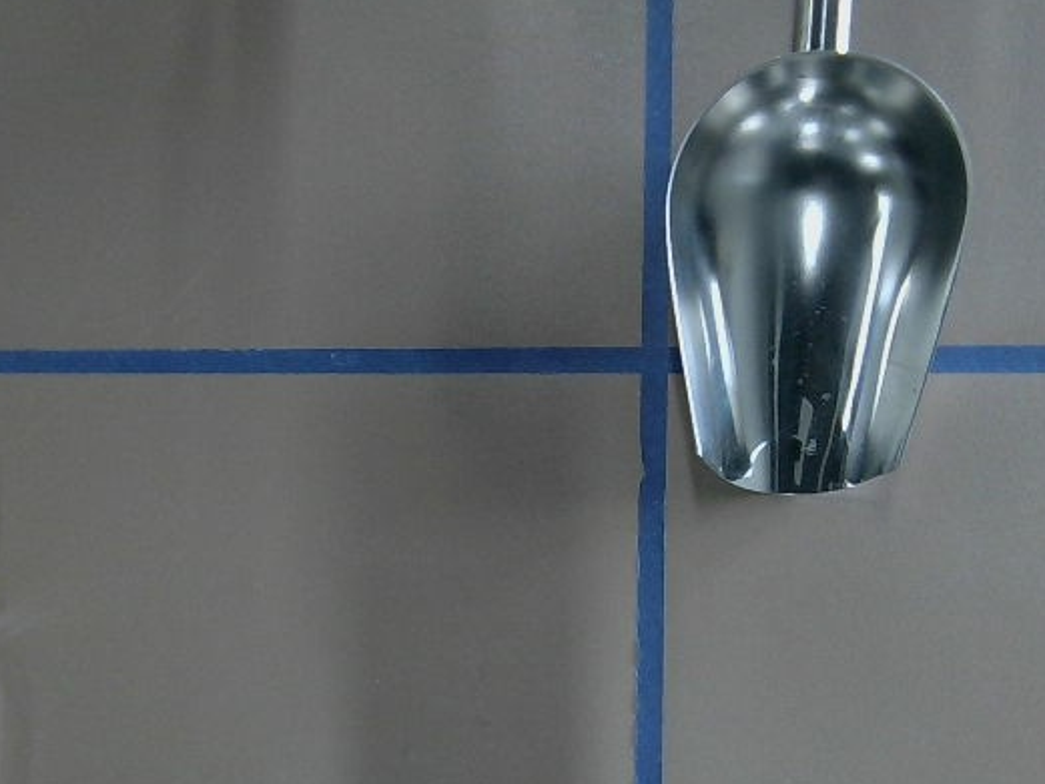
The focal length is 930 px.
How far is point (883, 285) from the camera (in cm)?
30.9
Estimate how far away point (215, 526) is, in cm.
37.3
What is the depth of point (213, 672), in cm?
37.0
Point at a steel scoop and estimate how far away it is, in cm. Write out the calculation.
Location: (817, 277)
Endpoints: (666, 225), (963, 225)
Size in the image = 963 − 666 = 297 px
True size ≈ 9.5 cm
Distance from the camera = focal length × true size / size in the image = 930 × 9.5 / 297 = 29.7 cm
